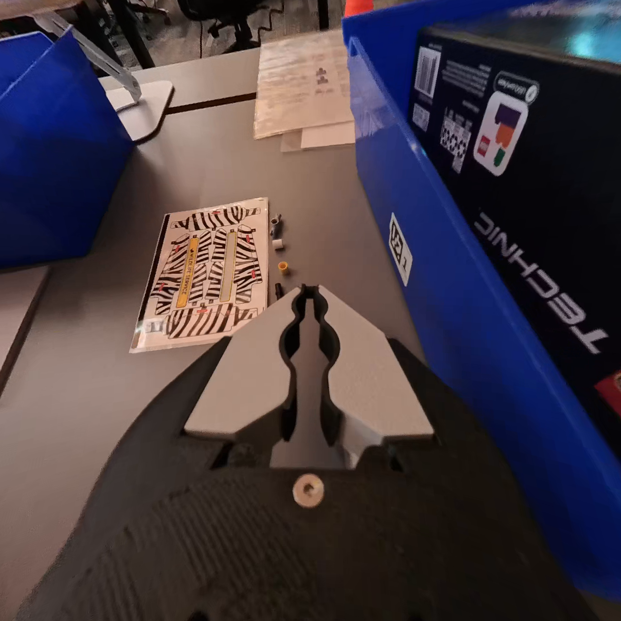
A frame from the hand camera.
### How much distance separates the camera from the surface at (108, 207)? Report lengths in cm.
27.9 centimeters

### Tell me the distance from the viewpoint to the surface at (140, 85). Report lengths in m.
0.413 meters

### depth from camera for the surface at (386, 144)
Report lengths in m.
0.139 meters

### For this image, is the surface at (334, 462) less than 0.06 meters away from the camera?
no

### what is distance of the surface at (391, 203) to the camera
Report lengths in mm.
160 millimeters

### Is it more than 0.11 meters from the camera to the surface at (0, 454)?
yes

